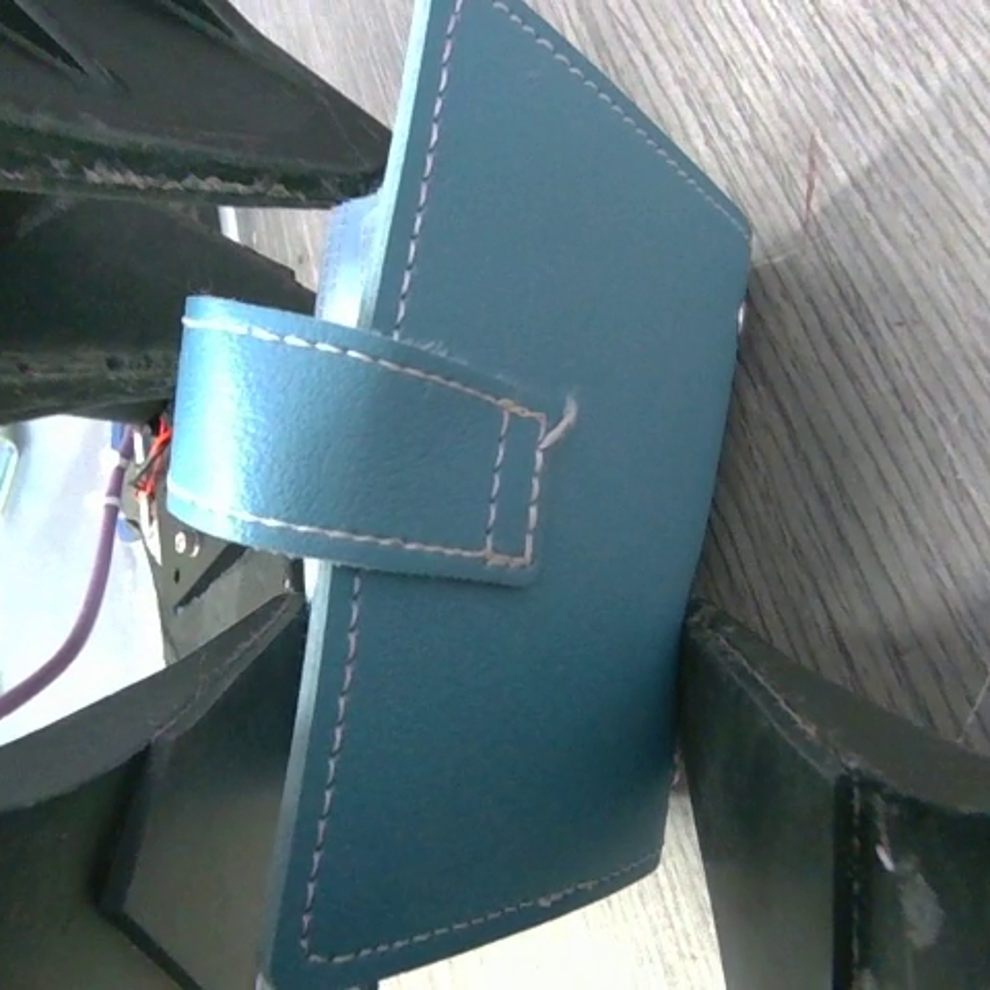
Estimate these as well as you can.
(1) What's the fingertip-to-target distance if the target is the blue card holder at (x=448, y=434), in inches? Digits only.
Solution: 2.4
